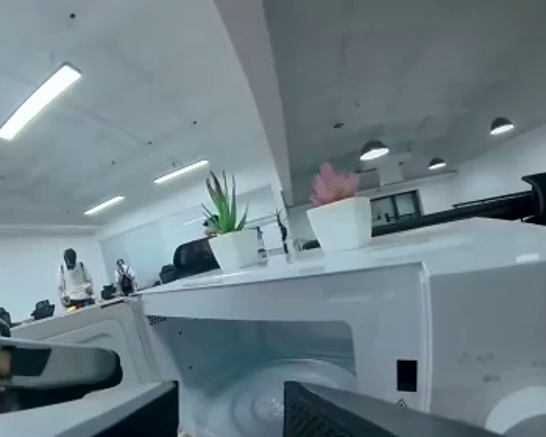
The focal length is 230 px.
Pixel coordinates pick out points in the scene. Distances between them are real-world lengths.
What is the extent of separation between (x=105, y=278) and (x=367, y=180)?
674.6 centimetres

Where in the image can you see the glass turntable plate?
(256,420)

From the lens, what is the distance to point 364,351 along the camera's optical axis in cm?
12.5

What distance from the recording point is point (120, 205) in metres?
4.92

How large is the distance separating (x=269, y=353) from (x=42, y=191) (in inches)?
216.27

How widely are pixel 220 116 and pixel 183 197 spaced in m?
2.04

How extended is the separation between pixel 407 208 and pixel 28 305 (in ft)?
27.88

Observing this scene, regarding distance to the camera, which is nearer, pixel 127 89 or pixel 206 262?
pixel 206 262

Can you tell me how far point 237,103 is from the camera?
369.1 centimetres

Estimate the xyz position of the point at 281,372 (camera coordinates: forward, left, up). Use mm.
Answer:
(365, -23, -271)

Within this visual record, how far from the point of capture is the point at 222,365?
0.37 metres

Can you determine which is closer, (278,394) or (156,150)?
(278,394)

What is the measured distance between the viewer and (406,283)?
11.4 centimetres

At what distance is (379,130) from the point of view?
15.548ft

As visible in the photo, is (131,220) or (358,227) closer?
(358,227)

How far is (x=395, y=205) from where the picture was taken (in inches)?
223.31

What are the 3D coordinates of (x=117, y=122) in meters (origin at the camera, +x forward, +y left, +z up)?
(3.067, 2.237, 1.550)

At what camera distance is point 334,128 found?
447.0 centimetres
